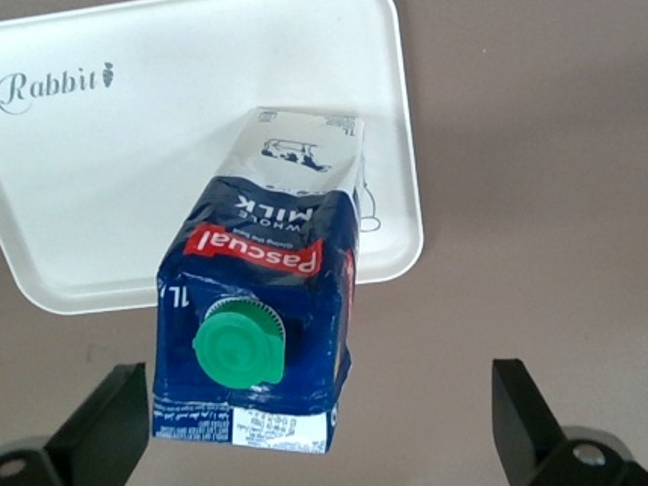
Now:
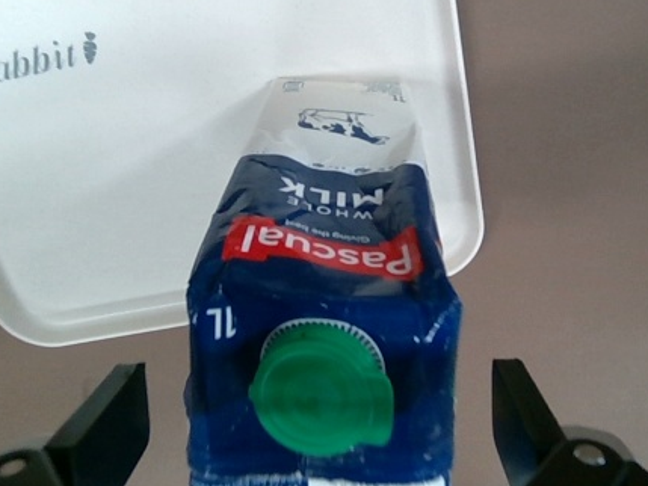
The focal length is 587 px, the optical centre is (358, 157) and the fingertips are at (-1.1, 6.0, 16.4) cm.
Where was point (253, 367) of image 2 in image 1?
[196, 327]
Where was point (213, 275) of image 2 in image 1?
[176, 264]
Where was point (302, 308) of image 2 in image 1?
[233, 290]
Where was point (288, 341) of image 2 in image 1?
[221, 312]
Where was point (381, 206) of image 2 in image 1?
[308, 221]
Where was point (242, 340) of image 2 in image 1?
[192, 309]
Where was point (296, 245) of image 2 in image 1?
[237, 247]
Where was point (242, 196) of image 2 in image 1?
[206, 209]
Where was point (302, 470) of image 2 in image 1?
[229, 401]
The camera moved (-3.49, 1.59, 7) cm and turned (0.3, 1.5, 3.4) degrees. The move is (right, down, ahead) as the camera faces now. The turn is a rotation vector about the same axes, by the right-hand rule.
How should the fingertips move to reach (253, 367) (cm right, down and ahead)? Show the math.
Match in image 1: (196, 327)
Lens distortion: small
With the camera's turn undone = (196, 327) rotated by (-0.3, -1.5, -3.4) degrees = (190, 341)
Parallax in x = 190 - 253 = -63 px
Pixels from centre = 190 - 358 = -168 px
Depth = (focal length * move right - pixels from centre * move ahead) / parallax = (587 * (-3.49) - (-168) * 7) / (-63) = (-2048.63 - (-1176)) / (-63) = -872.63 / (-63) = 13.9 cm
Right of the camera = (x - centre x) * depth / focal length = (253 - 358) * 13.9 / 587 = -2.5 cm
Down from the camera = (y - centre y) * depth / focal length = (367 - 157) * 13.9 / 587 = 5.0 cm
From the fingertips = (right, down, depth) - fingertips = (-2.5, 5.0, 13.9) - (-1.1, 6.0, 16.4) = (-1.4, -1.0, -2.5) cm
Is that point where the fingertips would close? maybe
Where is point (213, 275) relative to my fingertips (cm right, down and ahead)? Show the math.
Match in image 1: (176, 264)
Lens distortion: small
With the camera's turn undone = (176, 264) rotated by (-0.3, -1.5, -3.4) degrees = (166, 279)
Parallax in x = 166 - 213 = -47 px
Pixels from centre = 166 - 358 = -192 px
Depth = (focal length * move right - pixels from centre * move ahead) / parallax = (587 * (-3.49) - (-192) * 7) / (-47) = (-2048.63 - (-1344)) / (-47) = -704.63 / (-47) = 15.0 cm
Right of the camera = (x - centre x) * depth / focal length = (213 - 358) * 15.0 / 587 = -3.7 cm
Down from the camera = (y - centre y) * depth / focal length = (275 - 157) * 15.0 / 587 = 3.0 cm
From the fingertips = (right, down, depth) - fingertips = (-3.7, 3.0, 15.0) - (-1.1, 6.0, 16.4) = (-2.6, -3.0, -1.4) cm
Is that point where the fingertips would close? no
